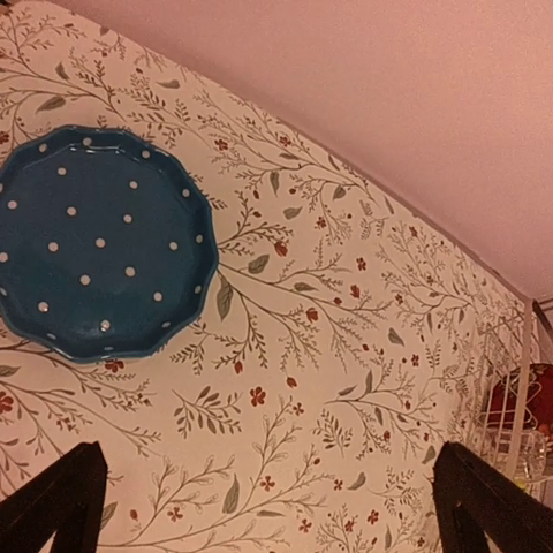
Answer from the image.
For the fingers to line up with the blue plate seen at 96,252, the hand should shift 0.133 m to the left.
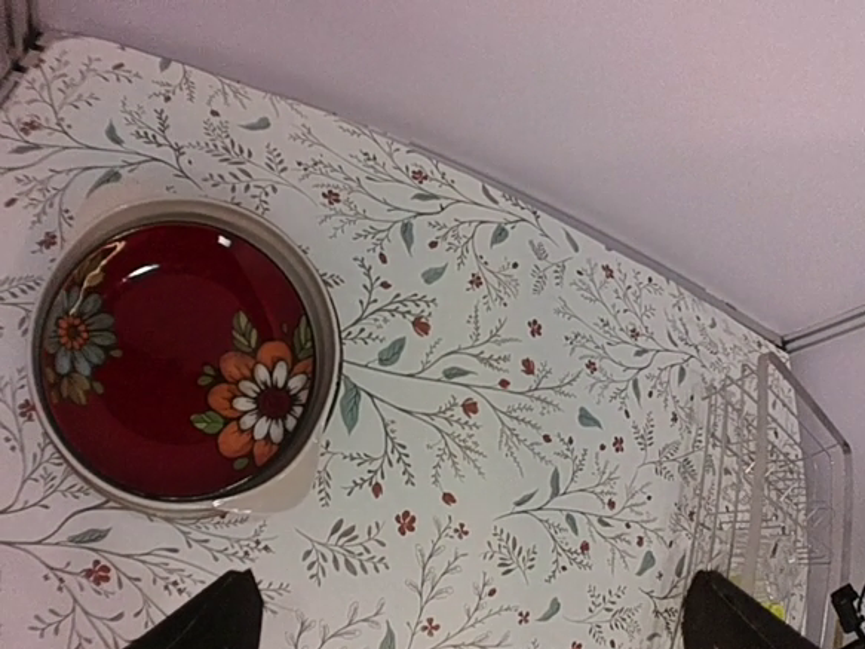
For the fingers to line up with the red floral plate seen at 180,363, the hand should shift 0.161 m to the left.
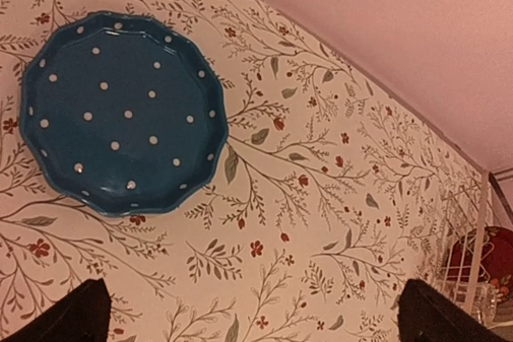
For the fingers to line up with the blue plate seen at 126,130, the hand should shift 0.114 m to the left.
